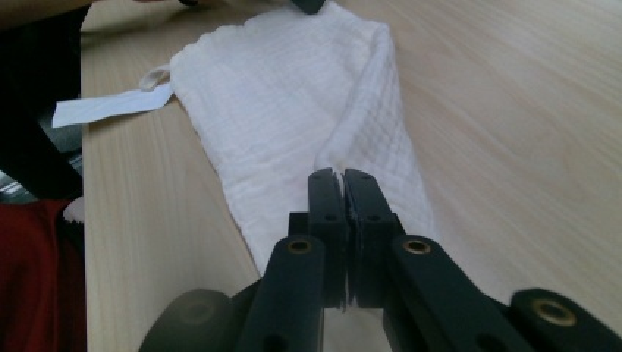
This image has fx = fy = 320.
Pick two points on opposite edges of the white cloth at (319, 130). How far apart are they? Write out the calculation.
True size ~ 12.2 cm
Edges: (208, 156), (401, 112)
Apparent size = sqrt((401 - 208)**2 + (156 - 112)**2) = 198 px
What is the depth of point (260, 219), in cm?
16.9
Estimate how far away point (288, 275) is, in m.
0.06
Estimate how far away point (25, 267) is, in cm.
25.2
